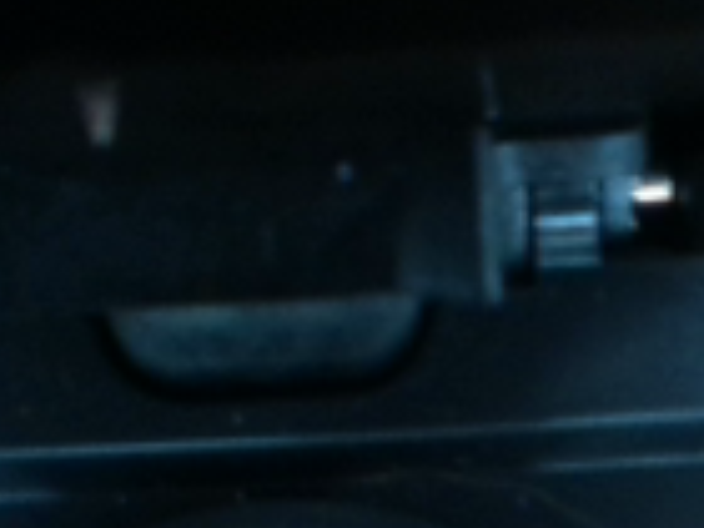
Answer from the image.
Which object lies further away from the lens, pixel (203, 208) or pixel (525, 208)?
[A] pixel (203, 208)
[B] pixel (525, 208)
[B] pixel (525, 208)
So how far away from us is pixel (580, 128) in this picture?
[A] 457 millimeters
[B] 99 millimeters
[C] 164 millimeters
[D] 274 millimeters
[B] 99 millimeters
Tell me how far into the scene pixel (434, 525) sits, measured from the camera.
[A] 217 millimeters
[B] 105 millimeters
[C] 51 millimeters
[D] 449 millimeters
[B] 105 millimeters
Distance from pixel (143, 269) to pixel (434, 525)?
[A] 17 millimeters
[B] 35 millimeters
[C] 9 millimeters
[B] 35 millimeters
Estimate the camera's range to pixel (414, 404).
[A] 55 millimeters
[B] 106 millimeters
[B] 106 millimeters
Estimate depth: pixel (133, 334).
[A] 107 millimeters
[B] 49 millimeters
[A] 107 millimeters
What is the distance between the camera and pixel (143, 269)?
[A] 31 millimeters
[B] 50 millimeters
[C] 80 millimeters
[C] 80 millimeters
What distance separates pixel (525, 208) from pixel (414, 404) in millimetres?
16 millimeters
